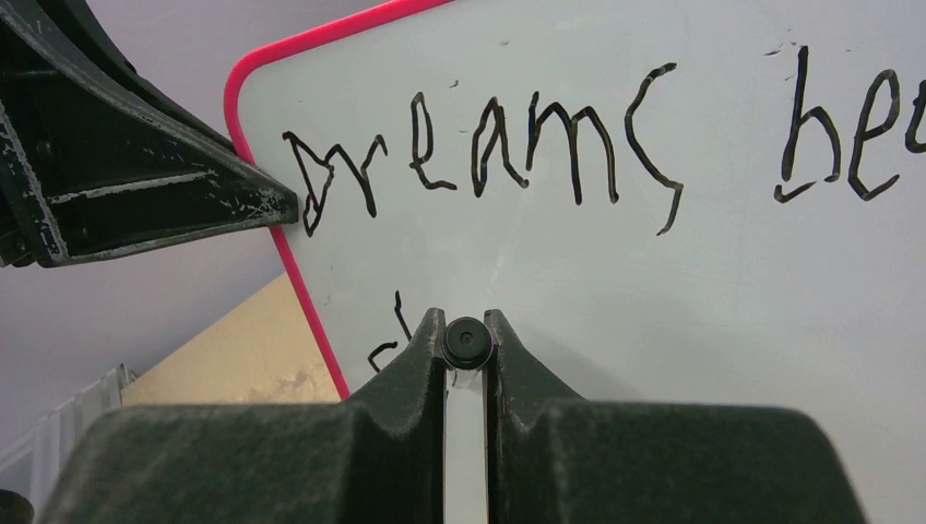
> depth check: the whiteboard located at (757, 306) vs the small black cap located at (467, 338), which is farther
The whiteboard is further away.
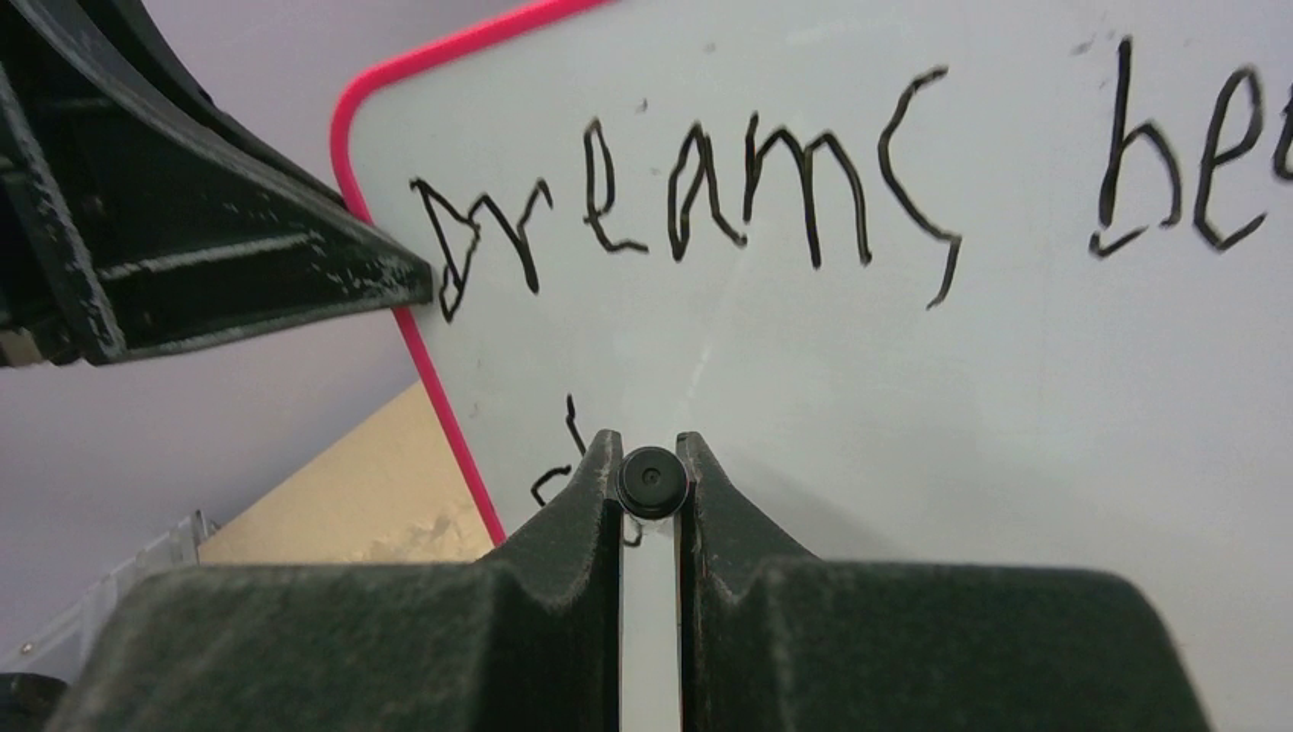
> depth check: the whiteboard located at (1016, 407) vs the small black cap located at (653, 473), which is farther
The whiteboard is further away.
